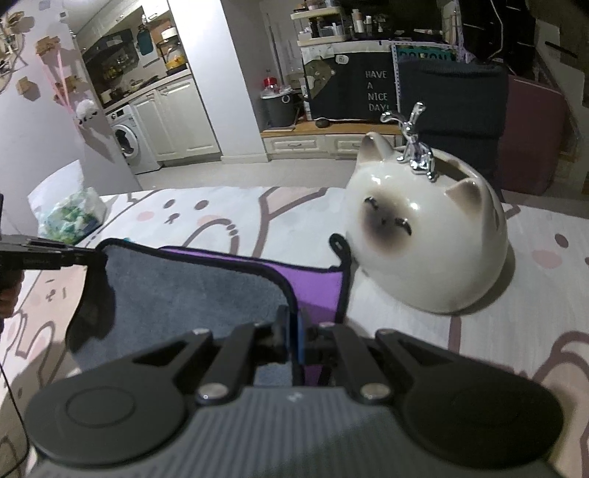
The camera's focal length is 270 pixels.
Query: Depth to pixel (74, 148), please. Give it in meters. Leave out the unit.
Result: 0.773
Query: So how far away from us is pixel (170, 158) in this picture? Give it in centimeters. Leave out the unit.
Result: 247.9
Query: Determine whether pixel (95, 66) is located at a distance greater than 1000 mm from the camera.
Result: Yes.
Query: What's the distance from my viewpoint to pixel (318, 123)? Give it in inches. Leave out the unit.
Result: 70.6
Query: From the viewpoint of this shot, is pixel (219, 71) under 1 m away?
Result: No.
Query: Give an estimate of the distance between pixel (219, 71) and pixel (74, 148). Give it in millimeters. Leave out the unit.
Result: 1280
